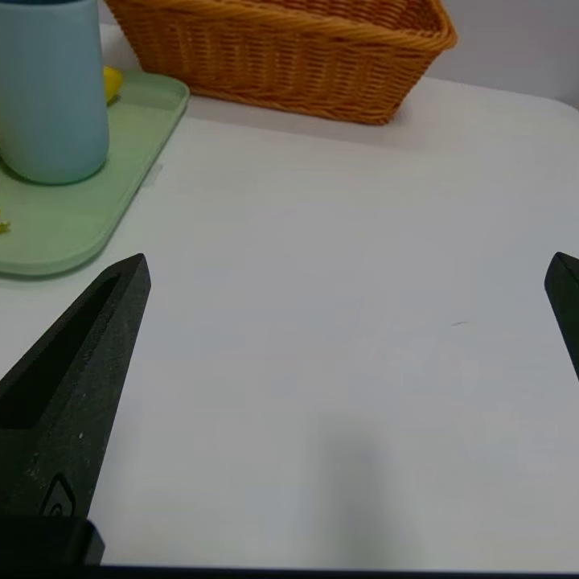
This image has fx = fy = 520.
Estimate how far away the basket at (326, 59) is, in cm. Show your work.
Actual size ≈ 24.4 cm
Edges: (140, 62), (431, 62)
Apparent size = 431 − 140 = 291 px
Distance from the camera = focal length × actual size ÷ apparent size = 520 × 24.4 ÷ 291 = 43.6 cm
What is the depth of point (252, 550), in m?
0.18
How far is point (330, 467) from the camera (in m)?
0.21
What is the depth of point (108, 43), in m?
0.53
